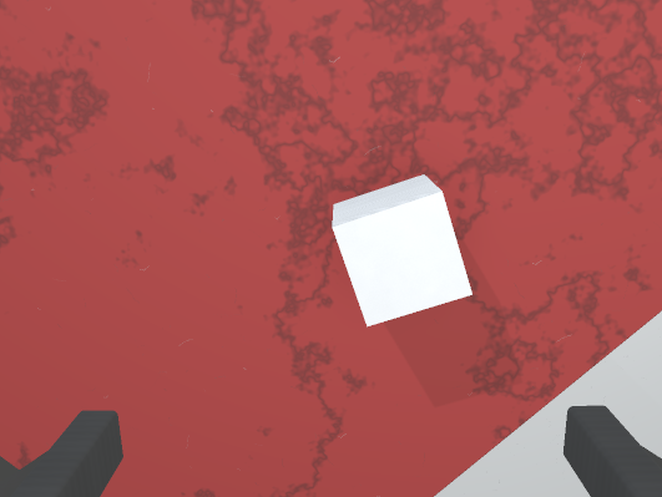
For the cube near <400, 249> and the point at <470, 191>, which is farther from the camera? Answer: point at <470, 191>
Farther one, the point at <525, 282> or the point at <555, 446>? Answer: point at <555, 446>
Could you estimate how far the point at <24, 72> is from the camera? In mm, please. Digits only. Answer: 315
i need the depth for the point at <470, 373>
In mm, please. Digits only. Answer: 367
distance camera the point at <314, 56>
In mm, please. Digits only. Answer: 310
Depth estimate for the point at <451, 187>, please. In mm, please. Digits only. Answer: 331
